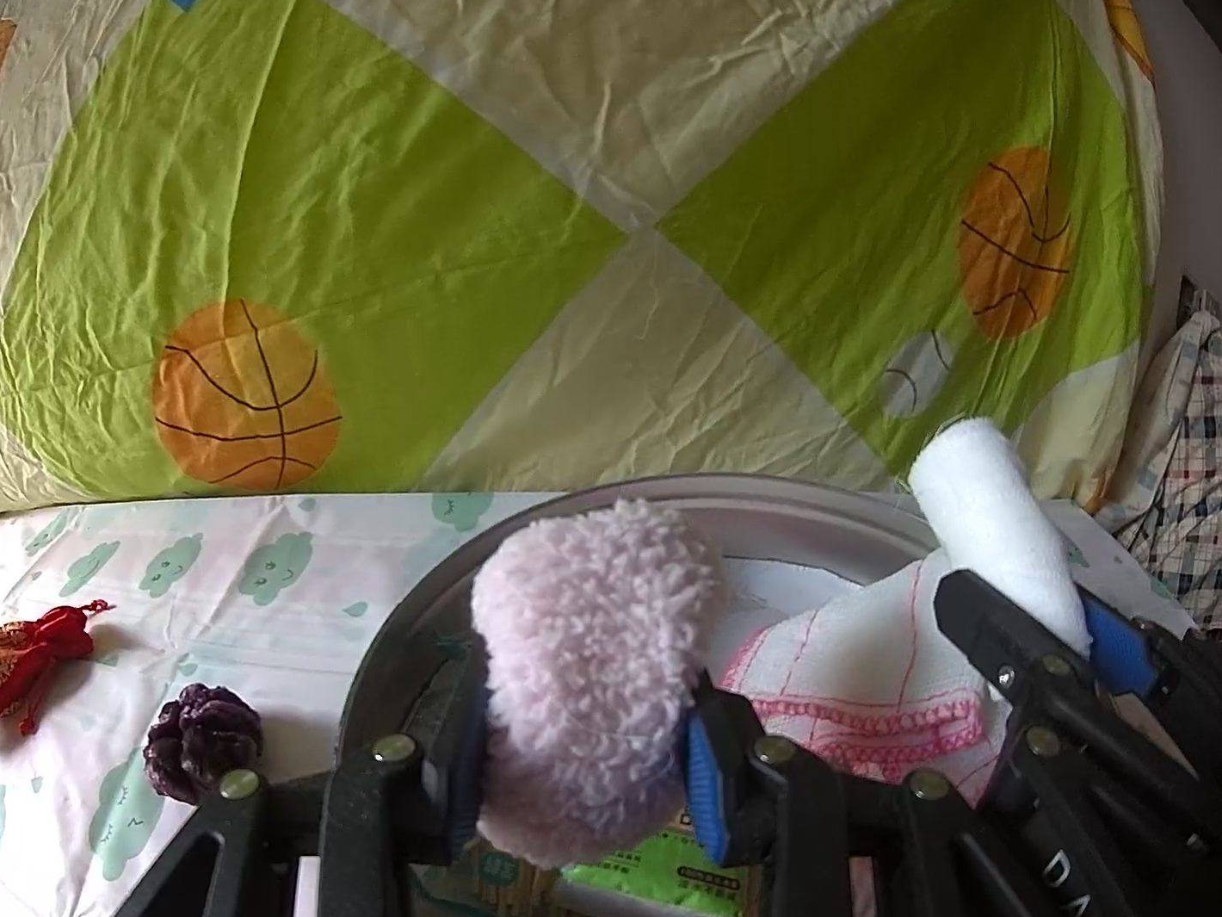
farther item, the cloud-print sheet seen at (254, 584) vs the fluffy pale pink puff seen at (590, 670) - the cloud-print sheet
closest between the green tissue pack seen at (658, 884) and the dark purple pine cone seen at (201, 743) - the green tissue pack
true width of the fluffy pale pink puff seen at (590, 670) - 3.9 cm
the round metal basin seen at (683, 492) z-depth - 24.4 cm
